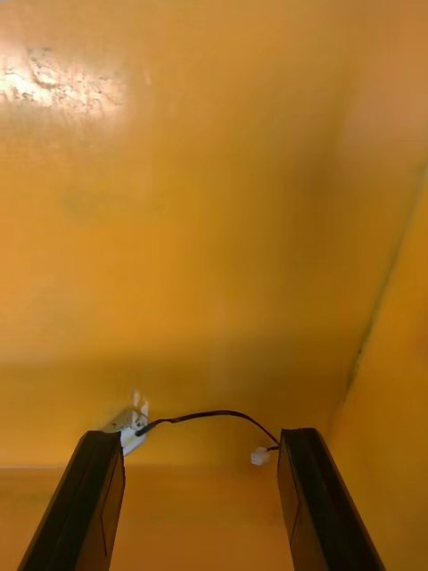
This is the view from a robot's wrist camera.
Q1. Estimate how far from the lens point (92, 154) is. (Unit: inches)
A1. Somewhere near 4.1 inches.

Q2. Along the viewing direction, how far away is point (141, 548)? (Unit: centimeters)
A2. I'd say 13.1 centimeters.

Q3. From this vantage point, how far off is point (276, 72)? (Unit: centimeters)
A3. Looks like 10.1 centimeters.

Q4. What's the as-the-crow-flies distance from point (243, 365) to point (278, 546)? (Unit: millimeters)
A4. My estimate is 72 millimeters.

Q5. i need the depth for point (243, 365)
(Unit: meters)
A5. I'd say 0.141 meters.

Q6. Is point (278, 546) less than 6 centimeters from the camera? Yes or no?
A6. no

